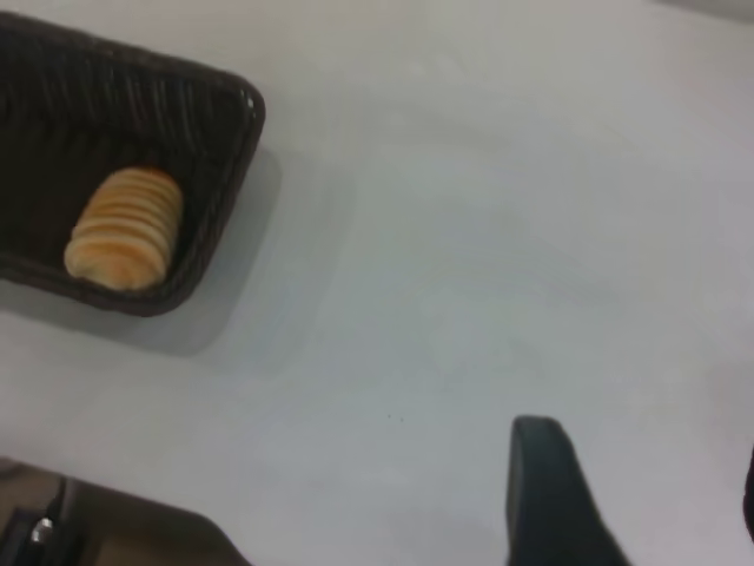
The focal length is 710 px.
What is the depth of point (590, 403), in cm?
55.1
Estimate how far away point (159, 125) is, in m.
0.596
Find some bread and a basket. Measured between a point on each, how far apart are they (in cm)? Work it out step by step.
Bread: pixel (124, 226), depth ≈ 48.5 cm
Basket: pixel (154, 119), depth ≈ 59.2 cm
Gap across the image ≈ 9.8 cm
Depth gap = 59.2 - 48.5 = 10.7 cm
Straight-line distance = sqrt(gap across the image^2 + depth gap^2) = sqrt(9.8^2 + 10.7^2) = 14.5 cm
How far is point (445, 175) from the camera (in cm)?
63.1
